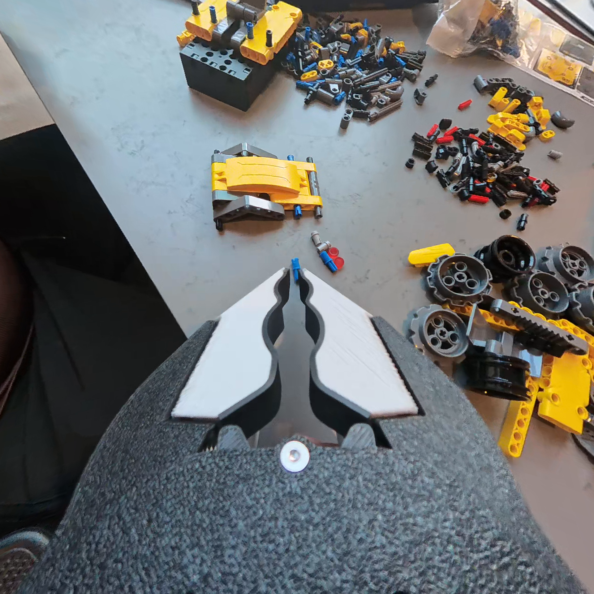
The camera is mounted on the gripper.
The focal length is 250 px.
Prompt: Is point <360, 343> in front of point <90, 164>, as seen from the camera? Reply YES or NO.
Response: YES

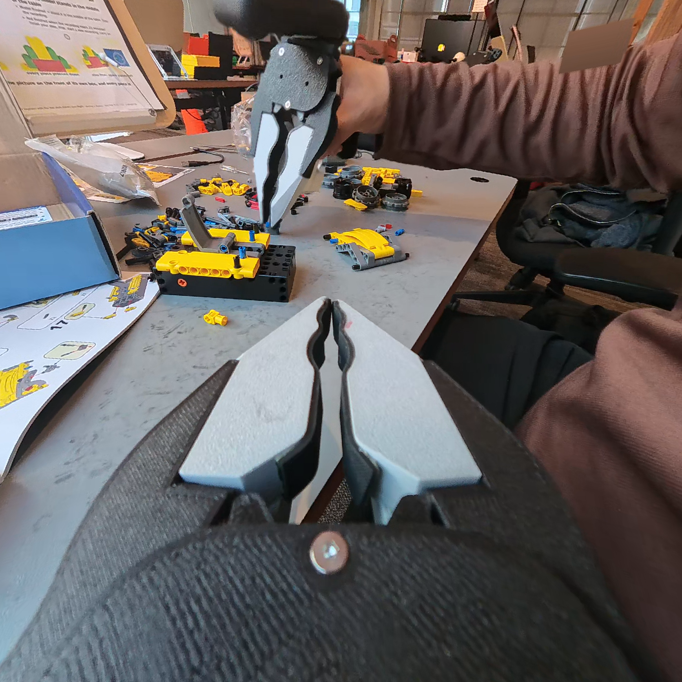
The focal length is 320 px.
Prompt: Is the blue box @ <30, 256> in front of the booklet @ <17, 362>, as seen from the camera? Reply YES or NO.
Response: NO

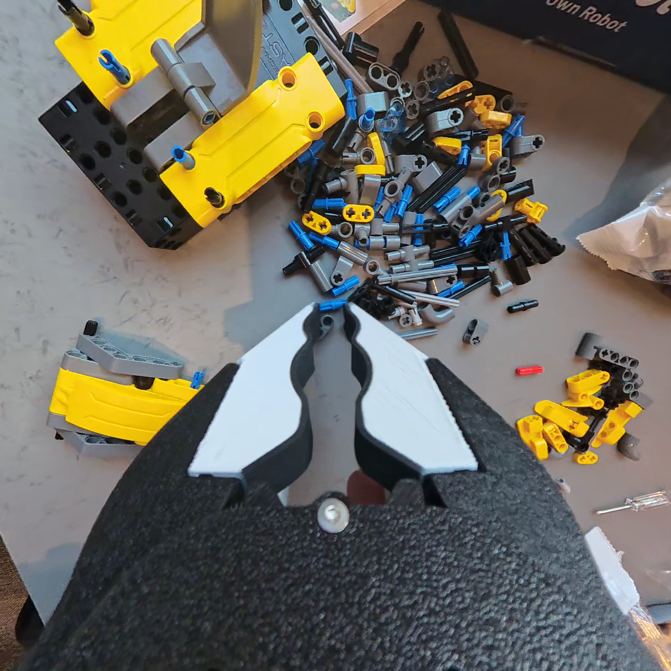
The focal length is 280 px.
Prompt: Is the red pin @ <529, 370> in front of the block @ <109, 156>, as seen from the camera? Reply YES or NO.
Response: NO

